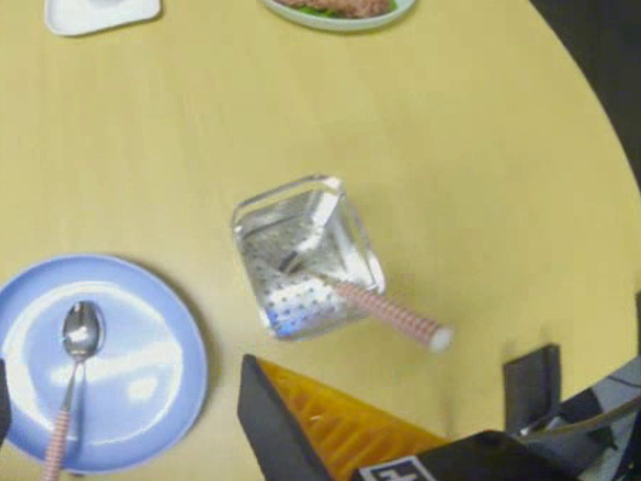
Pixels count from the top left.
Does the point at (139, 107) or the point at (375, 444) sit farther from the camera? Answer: the point at (139, 107)
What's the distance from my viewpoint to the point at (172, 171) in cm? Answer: 39.0 cm
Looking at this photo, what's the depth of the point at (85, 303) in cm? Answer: 34.1 cm
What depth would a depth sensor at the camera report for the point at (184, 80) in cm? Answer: 41.6 cm
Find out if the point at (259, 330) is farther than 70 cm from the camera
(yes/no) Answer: no
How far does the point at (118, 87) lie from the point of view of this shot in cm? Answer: 40.8 cm
